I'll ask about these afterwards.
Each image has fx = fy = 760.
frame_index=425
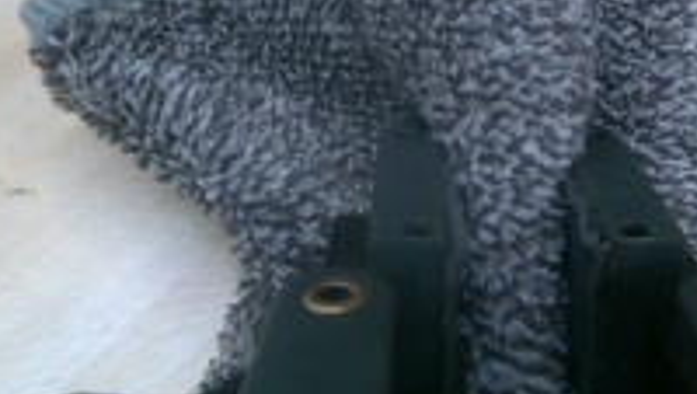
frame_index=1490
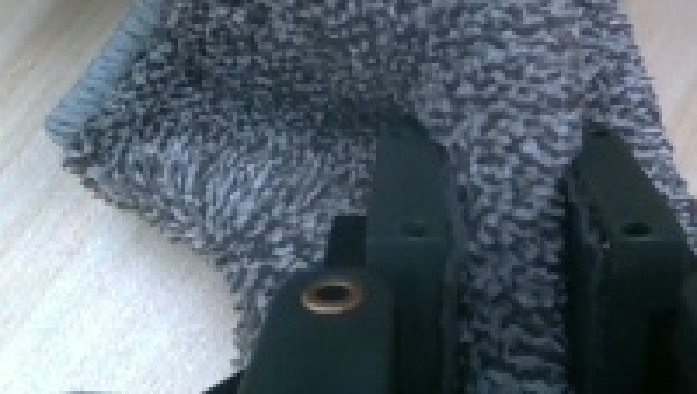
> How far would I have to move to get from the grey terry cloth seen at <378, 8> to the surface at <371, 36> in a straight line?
0.4 cm
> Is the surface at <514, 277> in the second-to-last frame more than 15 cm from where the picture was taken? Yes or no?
No
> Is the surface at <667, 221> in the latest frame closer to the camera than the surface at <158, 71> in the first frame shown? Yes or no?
Yes
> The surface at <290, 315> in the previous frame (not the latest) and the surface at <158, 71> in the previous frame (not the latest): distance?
4.4 cm
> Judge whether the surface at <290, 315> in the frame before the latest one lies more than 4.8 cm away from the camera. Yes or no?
Yes
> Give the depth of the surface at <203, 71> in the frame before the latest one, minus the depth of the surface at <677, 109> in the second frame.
-5.6 cm
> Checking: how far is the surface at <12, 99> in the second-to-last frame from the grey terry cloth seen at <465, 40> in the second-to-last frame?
8.1 cm
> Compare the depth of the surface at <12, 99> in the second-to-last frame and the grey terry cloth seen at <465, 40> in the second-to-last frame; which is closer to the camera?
The grey terry cloth seen at <465, 40> in the second-to-last frame
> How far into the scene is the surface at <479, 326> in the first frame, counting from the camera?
8.5 cm
